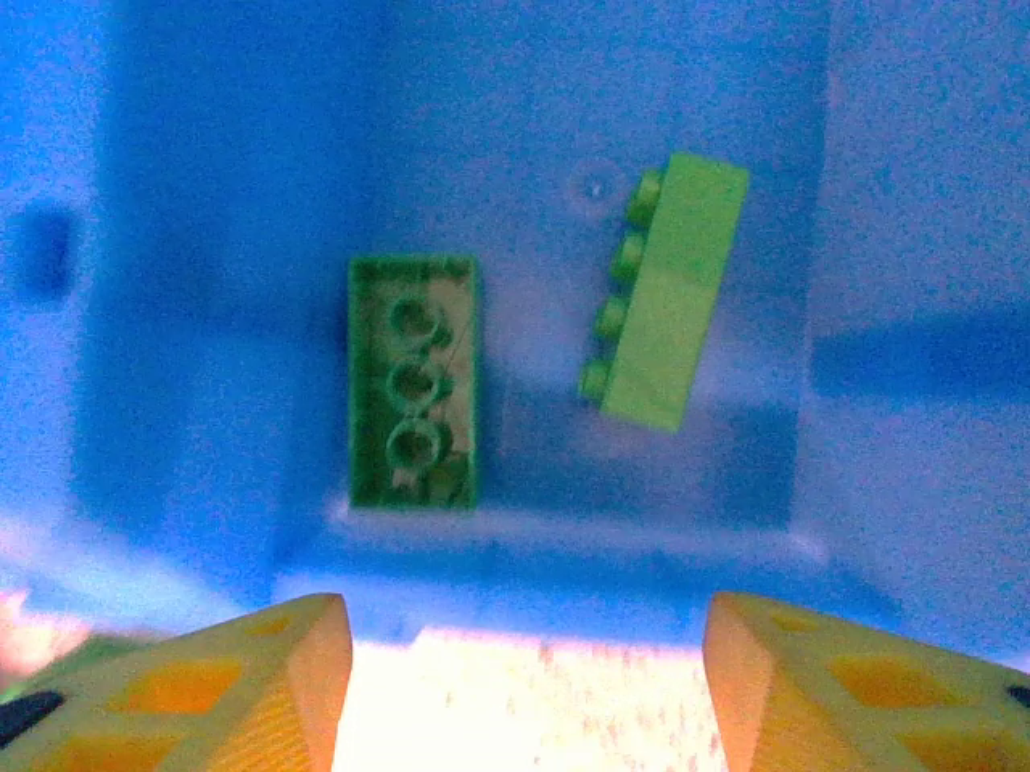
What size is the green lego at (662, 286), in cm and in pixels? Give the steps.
Physical span ≈ 6.3 cm
Edge pixels: (625, 418), (699, 158)
Apparent span = √((699 − 625)² + (418 − 158)²) = 270 px
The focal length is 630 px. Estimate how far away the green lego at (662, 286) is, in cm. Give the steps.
Depth = focal length × physical span ÷ apparent span = 630 × 6.3 ÷ 270 = 14.7 cm
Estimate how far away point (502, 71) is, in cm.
17.9
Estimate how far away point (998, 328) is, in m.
0.113
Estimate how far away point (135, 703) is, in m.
0.067
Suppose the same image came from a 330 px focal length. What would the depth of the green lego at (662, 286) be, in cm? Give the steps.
Depth = focal length × physical span ÷ apparent span = 330 × 6.3 ÷ 270 = 7.7 cm
